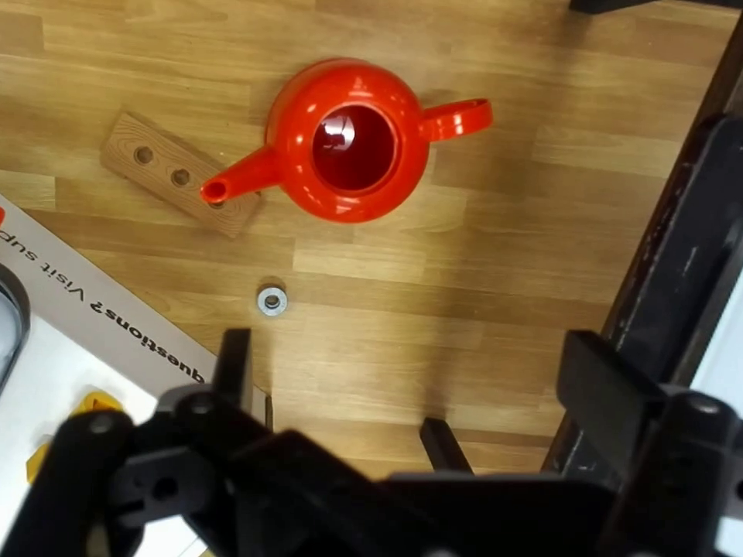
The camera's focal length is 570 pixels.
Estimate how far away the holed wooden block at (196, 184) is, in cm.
40.1
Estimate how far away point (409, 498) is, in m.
0.084
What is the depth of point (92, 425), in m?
0.105
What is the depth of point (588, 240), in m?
0.453
